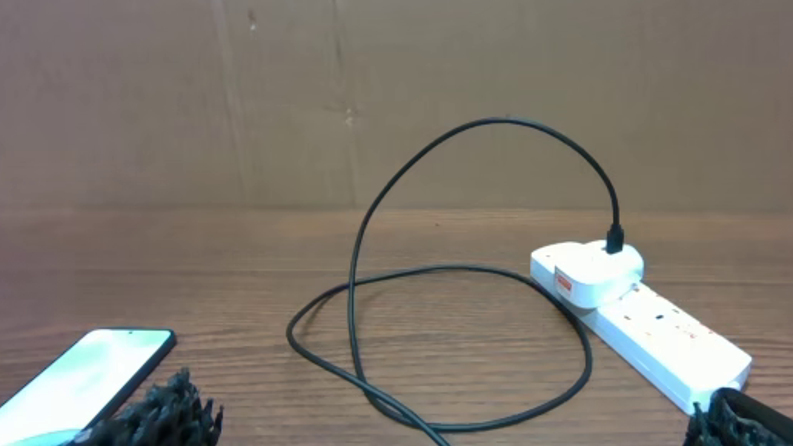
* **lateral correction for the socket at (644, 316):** Right.
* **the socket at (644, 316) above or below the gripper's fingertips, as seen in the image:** Above.
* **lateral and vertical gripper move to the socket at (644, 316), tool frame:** 13.4 centimeters right and 14.5 centimeters down.
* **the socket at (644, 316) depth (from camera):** 37.6 centimeters.
